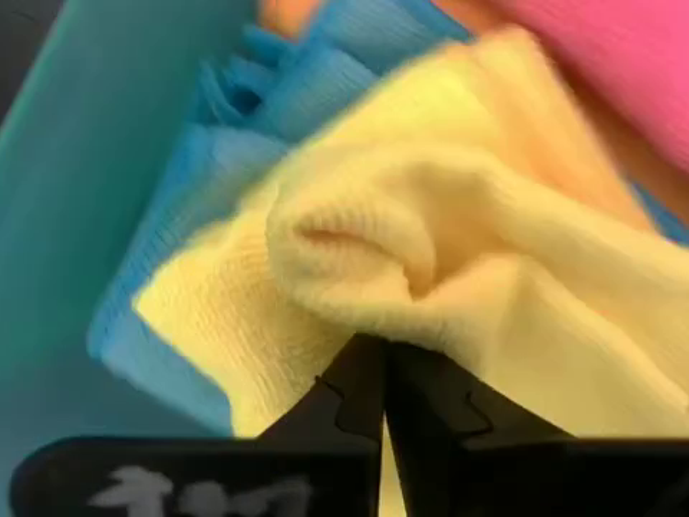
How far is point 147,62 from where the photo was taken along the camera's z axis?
0.138m

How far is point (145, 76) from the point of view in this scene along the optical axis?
0.139m

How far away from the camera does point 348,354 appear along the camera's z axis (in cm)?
8.5

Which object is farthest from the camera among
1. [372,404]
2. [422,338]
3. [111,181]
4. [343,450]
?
[111,181]

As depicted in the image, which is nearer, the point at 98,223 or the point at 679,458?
the point at 679,458

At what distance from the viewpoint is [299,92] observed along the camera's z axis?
0.126 m

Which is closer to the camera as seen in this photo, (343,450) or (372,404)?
(343,450)

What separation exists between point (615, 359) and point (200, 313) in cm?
10.1

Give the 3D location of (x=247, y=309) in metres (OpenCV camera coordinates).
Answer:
(-0.023, 0.012, 0.111)

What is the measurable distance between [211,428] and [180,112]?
105mm

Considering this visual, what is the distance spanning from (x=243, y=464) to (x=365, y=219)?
0.070 m

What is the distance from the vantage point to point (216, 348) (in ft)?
0.368

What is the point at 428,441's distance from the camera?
0.069m

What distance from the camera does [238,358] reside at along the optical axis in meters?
0.112

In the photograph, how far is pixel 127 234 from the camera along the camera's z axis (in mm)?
152

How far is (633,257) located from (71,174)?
0.521 ft

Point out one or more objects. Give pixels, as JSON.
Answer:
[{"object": "soft yellow microfiber towel", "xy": [477, 273]}]

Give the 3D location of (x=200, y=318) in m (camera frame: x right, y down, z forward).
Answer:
(-0.035, 0.014, 0.112)
